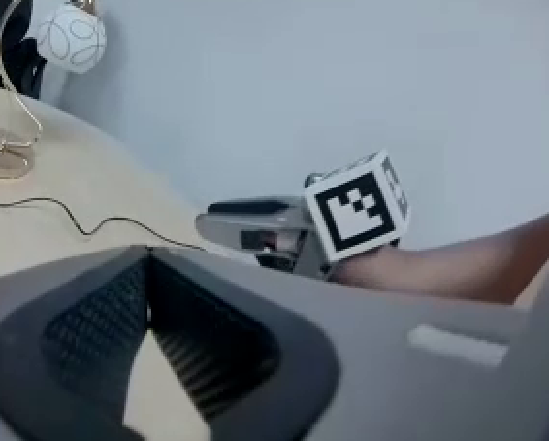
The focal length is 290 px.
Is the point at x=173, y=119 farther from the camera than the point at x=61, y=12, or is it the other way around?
The point at x=173, y=119, by depth.
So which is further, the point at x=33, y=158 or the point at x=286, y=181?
The point at x=286, y=181 sits farther back.
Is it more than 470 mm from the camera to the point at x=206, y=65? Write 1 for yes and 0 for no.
1
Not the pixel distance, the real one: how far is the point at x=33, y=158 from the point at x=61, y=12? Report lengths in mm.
It comes to 334 mm.
